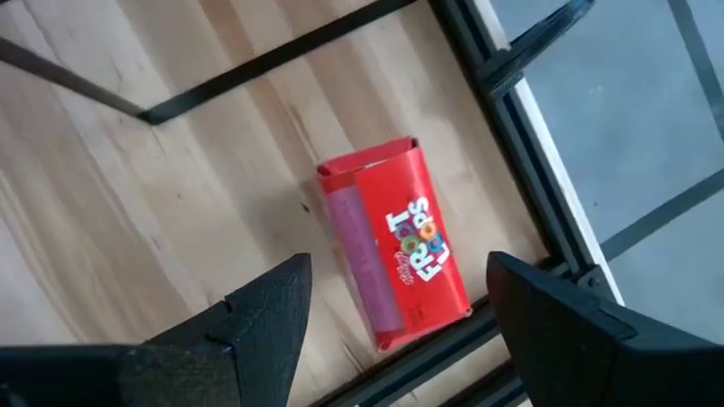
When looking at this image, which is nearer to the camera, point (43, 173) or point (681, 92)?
point (43, 173)

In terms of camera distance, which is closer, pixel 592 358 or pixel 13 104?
pixel 592 358

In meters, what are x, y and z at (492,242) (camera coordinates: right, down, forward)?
(0.093, 0.028, 0.273)

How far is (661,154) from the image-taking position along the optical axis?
130.0 centimetres

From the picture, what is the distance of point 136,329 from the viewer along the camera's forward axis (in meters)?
0.233

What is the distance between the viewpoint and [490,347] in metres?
0.270

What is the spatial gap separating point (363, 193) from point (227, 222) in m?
0.143

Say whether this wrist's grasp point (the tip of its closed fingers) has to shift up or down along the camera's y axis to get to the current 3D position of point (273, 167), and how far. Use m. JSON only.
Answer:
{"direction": "up", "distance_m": 0.043}

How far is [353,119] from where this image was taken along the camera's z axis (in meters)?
0.252

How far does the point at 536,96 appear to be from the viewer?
3.960 feet

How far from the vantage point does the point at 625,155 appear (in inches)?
50.17

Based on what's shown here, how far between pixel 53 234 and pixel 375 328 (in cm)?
21.5

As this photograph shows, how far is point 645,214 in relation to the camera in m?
1.301

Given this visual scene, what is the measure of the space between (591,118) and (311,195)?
1310mm

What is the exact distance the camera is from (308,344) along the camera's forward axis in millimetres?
254

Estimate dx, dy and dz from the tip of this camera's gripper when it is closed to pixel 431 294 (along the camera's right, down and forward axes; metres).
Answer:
(0.013, 0.015, 0.027)

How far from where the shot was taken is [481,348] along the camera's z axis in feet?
0.881

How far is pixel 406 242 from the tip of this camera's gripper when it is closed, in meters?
0.026

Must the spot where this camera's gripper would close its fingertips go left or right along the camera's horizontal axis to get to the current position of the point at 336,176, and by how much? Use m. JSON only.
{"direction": "left", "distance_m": 0.022}

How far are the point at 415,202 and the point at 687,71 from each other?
66.64 inches

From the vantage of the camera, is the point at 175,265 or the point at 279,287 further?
the point at 175,265

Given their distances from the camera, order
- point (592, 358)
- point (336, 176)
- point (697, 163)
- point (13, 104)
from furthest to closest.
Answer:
point (697, 163) > point (13, 104) > point (336, 176) > point (592, 358)

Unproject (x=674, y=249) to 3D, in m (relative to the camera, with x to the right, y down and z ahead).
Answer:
(1.125, 0.164, 1.330)

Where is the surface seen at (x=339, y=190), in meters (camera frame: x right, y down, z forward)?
(-0.010, -0.005, 0.134)

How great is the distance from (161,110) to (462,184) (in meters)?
0.208

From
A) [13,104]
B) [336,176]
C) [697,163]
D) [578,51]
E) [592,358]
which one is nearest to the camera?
[592,358]

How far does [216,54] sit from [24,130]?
122 mm
